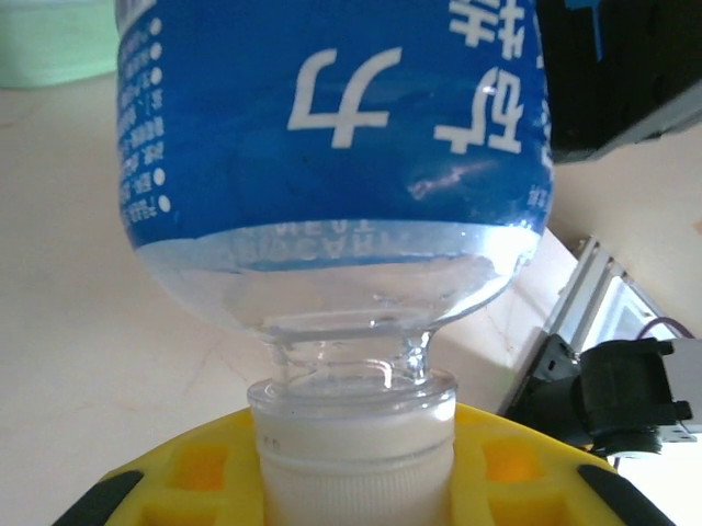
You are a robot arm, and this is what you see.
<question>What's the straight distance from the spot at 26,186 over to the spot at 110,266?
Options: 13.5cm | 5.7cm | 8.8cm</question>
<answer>8.8cm</answer>
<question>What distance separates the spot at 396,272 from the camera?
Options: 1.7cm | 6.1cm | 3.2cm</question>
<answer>6.1cm</answer>
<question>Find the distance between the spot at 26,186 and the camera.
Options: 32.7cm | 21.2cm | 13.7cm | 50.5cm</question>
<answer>32.7cm</answer>
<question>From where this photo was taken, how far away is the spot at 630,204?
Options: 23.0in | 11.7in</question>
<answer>23.0in</answer>
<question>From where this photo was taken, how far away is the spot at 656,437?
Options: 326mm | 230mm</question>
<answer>326mm</answer>
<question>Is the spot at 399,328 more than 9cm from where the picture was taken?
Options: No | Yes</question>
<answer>No</answer>
